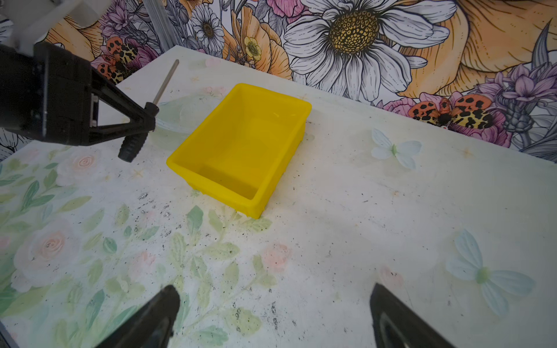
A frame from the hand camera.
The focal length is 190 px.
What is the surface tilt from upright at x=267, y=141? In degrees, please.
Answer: 89
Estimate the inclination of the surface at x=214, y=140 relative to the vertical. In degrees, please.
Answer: 1
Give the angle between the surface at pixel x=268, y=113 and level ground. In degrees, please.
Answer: 85
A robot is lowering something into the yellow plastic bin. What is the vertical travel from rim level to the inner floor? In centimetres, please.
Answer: 7
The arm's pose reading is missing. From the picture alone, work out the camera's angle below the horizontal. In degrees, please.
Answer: 56
